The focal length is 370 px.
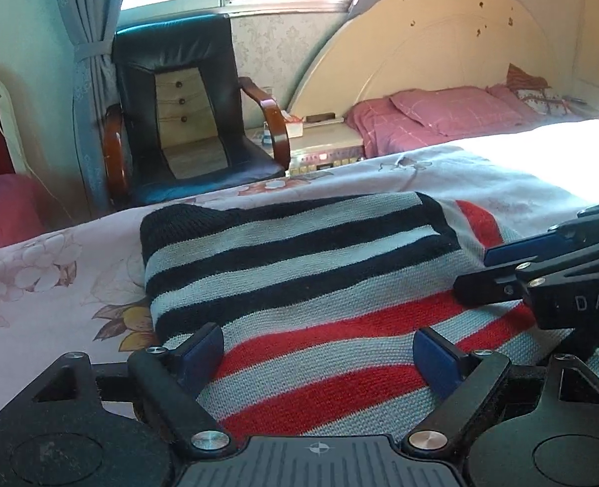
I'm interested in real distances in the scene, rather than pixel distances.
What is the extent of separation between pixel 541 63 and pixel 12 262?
8.987 feet

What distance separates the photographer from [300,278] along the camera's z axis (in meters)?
0.198

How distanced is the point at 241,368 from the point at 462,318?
10.7 cm

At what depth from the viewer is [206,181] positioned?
3.568 feet

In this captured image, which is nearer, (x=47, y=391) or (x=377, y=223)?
(x=47, y=391)

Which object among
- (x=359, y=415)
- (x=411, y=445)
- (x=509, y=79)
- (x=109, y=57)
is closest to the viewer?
(x=411, y=445)

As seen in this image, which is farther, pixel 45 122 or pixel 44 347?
pixel 45 122

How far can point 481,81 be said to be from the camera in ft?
5.843

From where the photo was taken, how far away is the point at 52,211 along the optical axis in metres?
1.270

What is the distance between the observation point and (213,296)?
188 mm

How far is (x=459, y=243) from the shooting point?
21.9 cm

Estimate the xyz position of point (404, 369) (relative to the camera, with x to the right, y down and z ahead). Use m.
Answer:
(0.040, 0.049, 0.136)

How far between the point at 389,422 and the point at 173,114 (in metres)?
1.338

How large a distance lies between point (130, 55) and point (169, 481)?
1.381m

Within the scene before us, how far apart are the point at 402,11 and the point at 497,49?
726 millimetres

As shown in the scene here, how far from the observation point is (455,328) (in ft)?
0.534

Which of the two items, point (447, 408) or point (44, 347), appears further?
point (44, 347)

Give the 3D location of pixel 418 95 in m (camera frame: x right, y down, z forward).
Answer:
(0.564, -0.714, 1.626)

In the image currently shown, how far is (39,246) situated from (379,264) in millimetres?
273

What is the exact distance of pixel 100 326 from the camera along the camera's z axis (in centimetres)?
21.2

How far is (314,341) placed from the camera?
0.153 metres

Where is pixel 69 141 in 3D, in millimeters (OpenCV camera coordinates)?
(-920, -404, 1242)

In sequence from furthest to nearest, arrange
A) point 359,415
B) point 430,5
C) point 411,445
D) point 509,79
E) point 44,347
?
point 509,79, point 430,5, point 44,347, point 359,415, point 411,445
